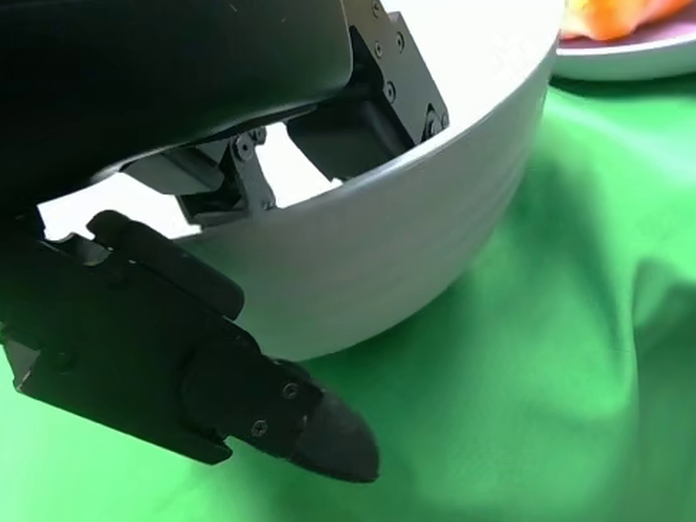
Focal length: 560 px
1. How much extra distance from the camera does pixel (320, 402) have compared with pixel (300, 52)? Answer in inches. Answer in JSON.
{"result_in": 1.0}
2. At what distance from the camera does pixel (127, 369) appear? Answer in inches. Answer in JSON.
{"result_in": 3.9}
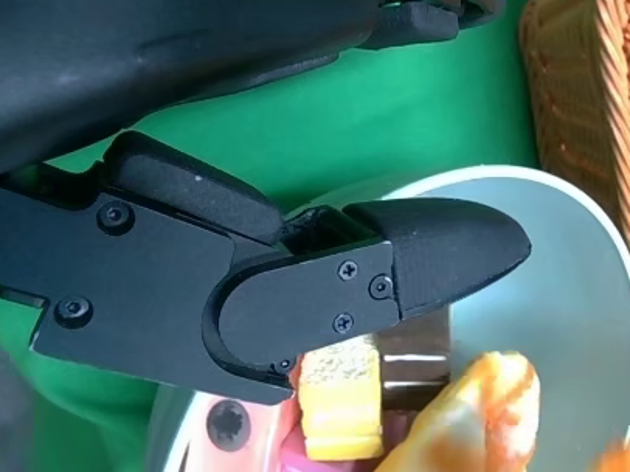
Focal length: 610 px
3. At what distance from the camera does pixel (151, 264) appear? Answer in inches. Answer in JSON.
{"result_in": 3.6}
